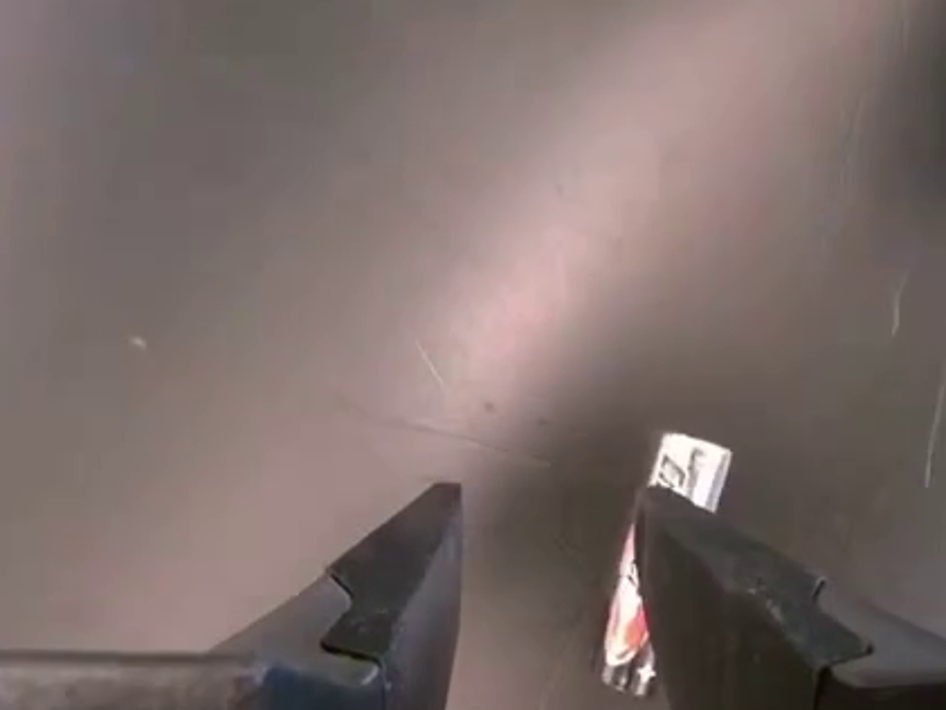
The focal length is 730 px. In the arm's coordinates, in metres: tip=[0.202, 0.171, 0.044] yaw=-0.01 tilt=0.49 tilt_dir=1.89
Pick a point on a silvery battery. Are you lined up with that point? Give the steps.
Silvery battery: at (690, 463)
Going straight down, the gripper lands at: (565, 513)
Offset right in the image ≈ 0.024 m
Offset up in the image ≈ 0.009 m
Image right, in the arm's axes = (cos(yaw), sin(yaw)) = (cos(-0.01), sin(-0.01)) = (1.000, -0.010)
Image up, in the arm's axes = (-sin(yaw), cos(yaw)) = (0.010, 1.000)
Move = offset right · image right + offset up · image up = 0.024 · (1.000, -0.010) + 0.009 · (0.010, 1.000) = (0.024, 0.009) m
Goal = tip + move = (0.202, 0.171) + (0.024, 0.009) = (0.226, 0.180) m
Distance to move = √(0.024² + 0.009²) = 0.026 m
Lined up (within 0.02 m)? 0.026 ≥ 0.02, so no
